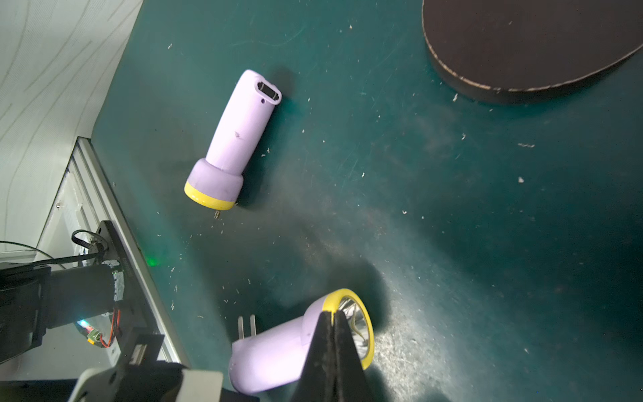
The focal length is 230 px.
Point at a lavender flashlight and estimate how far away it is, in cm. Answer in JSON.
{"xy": [215, 179], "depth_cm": 20.4}
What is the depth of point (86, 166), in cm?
41.0
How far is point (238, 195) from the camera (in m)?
0.24
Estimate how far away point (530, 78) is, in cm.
12.4
